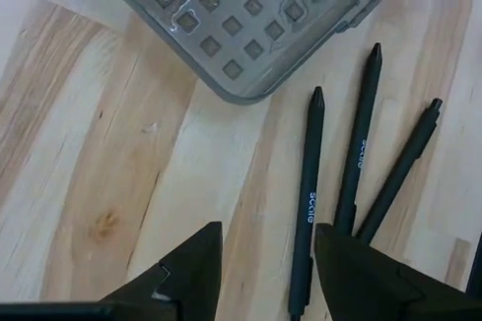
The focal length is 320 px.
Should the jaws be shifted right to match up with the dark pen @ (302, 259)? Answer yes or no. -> yes
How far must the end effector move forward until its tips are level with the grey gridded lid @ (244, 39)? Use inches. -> 3.8
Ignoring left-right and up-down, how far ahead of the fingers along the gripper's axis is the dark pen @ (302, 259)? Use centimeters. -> 6.8
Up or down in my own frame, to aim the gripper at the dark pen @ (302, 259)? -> down
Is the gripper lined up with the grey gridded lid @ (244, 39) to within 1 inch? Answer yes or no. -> no
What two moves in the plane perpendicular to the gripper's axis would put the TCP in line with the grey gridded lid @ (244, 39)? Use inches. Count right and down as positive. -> (-0.3, -2.7)
